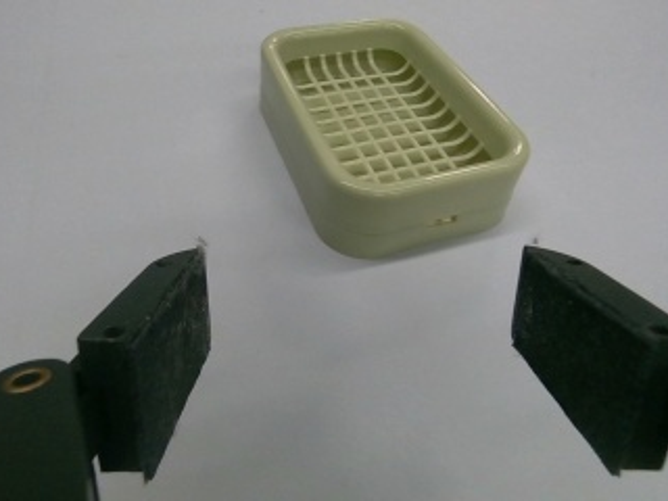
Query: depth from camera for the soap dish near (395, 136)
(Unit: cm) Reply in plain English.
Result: In this image, the depth of the soap dish near (395, 136) is roughly 20.0 cm.
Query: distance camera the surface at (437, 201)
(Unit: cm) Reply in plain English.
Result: From the lens, the surface at (437, 201) is about 16.7 cm away.
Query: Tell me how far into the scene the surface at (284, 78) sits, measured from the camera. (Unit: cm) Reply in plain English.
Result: From the viewpoint of this photo, the surface at (284, 78) is 19.6 cm away.
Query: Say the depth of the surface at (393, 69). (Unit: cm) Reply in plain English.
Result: Seen from the camera, the surface at (393, 69) lies at a depth of 24.2 cm.
